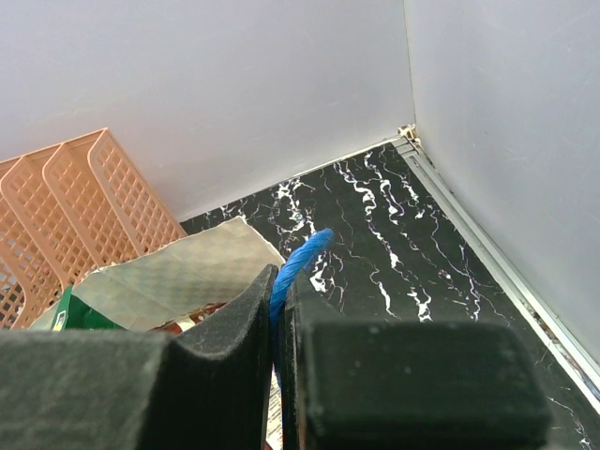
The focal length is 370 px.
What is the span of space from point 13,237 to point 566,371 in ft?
2.753

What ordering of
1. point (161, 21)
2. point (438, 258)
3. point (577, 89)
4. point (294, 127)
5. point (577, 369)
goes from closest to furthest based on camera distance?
point (577, 89) → point (577, 369) → point (438, 258) → point (161, 21) → point (294, 127)

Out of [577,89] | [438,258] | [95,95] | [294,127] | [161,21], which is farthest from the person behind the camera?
[294,127]

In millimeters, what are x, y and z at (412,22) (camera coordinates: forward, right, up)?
(619, 190, 350)

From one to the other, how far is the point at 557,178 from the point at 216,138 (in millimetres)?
579

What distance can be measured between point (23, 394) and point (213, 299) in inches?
12.99

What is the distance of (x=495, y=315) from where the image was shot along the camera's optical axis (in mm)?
465

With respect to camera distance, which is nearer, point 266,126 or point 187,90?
point 187,90

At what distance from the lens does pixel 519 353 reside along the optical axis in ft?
0.107

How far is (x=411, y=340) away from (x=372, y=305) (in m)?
0.514

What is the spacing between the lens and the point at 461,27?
46.5cm

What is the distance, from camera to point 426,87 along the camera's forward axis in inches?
25.89

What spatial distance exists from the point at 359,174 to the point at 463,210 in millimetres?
215

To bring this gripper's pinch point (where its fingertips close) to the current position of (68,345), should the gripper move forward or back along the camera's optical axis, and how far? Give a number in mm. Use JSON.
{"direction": "back", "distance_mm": 116}

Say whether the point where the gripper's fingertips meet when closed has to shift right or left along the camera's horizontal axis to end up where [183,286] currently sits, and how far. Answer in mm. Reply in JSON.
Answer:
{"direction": "left", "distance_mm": 99}

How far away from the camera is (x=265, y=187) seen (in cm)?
80.5

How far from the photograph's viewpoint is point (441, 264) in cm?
54.0

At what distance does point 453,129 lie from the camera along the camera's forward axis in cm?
59.3

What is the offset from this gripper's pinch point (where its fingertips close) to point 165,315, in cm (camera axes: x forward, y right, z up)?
(19.7, -12.0, -6.5)

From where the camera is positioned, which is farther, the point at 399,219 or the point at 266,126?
the point at 266,126

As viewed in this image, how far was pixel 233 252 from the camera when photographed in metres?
0.317

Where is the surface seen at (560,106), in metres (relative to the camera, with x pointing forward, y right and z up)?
(0.338, 0.241, 0.113)

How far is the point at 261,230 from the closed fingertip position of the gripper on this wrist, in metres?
0.569

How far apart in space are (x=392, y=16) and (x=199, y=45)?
34.3 cm

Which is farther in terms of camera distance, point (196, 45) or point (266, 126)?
point (266, 126)

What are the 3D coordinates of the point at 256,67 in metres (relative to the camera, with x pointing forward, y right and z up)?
(0.669, -0.081, 0.293)

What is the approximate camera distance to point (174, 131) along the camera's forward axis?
2.342ft
